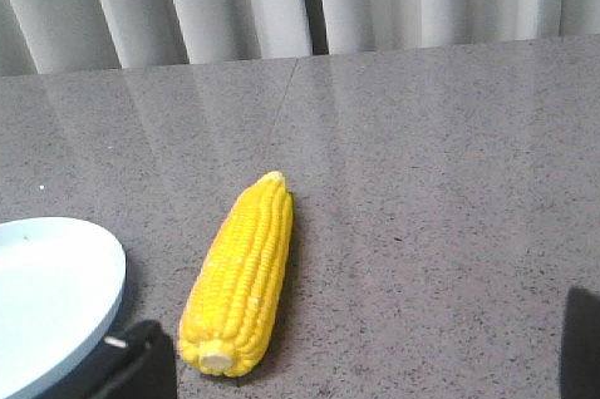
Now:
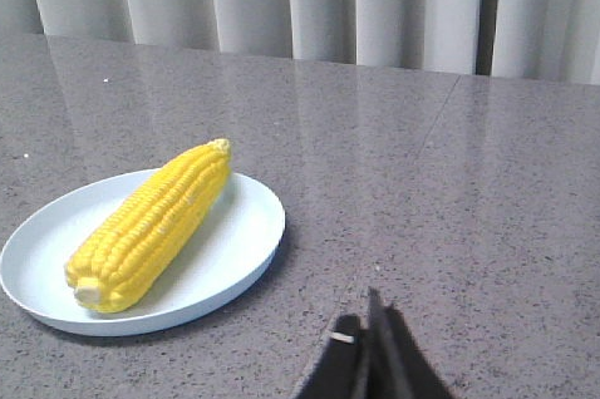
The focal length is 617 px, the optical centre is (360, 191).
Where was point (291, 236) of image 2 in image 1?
[139, 274]
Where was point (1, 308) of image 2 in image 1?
out of view
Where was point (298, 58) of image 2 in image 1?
[126, 67]
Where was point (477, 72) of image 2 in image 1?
[314, 52]
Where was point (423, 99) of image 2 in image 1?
[263, 91]
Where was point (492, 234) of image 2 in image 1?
[343, 225]
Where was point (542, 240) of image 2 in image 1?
[390, 221]
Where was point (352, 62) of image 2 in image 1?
[185, 61]
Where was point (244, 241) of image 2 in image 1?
[86, 292]
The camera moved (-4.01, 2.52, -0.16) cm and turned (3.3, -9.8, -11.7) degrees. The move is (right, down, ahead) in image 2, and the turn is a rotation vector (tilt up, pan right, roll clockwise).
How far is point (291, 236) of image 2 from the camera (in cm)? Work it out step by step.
Match in image 1: (139, 274)
Lens distortion: small
Without the rotation = (139, 274) rotated by (-3.3, 9.8, 11.7) degrees = (235, 271)
Disparity in x = 235 - 291 = -56 px
Pixels from centre = 235 - 360 = -125 px
Depth = (focal length * move right - pixels from centre * move ahead) / disparity = (617 * (-4.01) - (-125) * (-0.16)) / (-56) = (-2474.17 - 20) / (-56) = -2494.17 / (-56) = 44.5 cm
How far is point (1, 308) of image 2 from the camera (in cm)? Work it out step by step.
Match in image 1: out of view, so can't triangulate
Depth by eye ≈ 39.1 cm
